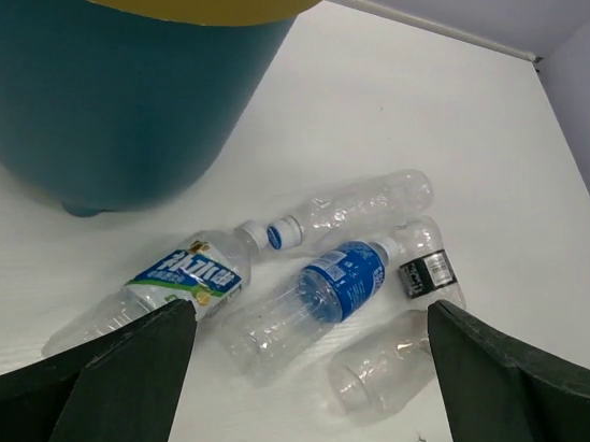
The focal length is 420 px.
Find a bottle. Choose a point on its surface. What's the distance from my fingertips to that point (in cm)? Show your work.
Where the fingertips would meet: pixel (311, 301), depth ≈ 14.9 cm
Bottle: pixel (363, 209), depth ≈ 44.2 cm
Forward = object depth - fingertip depth = 44.2 - 14.9 = 29.3 cm
Right of the fingertips ≈ 4.4 cm
Down from the fingertips ≈ -6.5 cm
Straight-line distance = √(forward² + right² + down²) = √(29.3² + 4.4² + (-6.5)²) = 30.3 cm
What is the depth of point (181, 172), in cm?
33.2
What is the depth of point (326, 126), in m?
0.54
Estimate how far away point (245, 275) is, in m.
0.36
